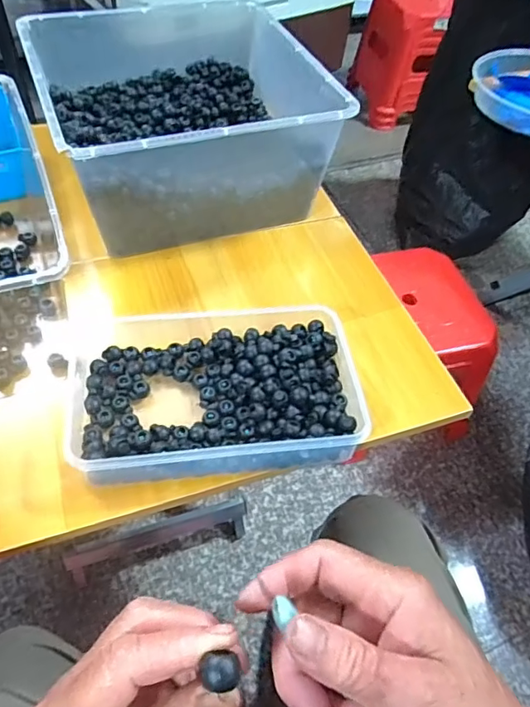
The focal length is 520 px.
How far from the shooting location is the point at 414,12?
1.52 metres

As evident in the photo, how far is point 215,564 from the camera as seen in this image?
0.86 metres

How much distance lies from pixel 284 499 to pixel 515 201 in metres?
0.91

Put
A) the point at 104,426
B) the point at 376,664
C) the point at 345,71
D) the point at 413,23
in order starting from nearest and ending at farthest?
the point at 376,664 < the point at 104,426 < the point at 413,23 < the point at 345,71

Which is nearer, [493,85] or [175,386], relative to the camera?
[175,386]

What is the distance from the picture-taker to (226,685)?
7.55 inches

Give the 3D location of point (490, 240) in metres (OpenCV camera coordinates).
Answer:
(0.591, -0.296, 1.374)

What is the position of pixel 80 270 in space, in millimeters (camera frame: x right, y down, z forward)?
(-198, -88, 559)

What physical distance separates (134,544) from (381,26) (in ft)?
5.43

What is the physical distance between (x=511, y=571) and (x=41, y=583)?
0.78m

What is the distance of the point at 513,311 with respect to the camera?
128.1cm

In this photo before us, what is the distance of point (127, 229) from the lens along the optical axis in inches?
21.56

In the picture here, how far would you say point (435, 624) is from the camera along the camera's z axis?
211 millimetres

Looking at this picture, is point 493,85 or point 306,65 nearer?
point 306,65

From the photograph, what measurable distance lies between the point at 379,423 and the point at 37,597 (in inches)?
25.74

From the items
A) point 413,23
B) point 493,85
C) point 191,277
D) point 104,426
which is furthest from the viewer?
point 413,23

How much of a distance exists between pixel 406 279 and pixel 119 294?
23.20 inches

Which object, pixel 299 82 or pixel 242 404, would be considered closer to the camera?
pixel 242 404

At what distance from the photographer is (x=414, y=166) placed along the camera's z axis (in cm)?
135.8

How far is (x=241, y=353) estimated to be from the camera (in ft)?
1.56

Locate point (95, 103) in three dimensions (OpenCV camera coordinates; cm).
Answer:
(-21.3, -31.5, 66.0)

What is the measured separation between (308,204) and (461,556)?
671 millimetres

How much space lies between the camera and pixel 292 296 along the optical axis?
561 millimetres
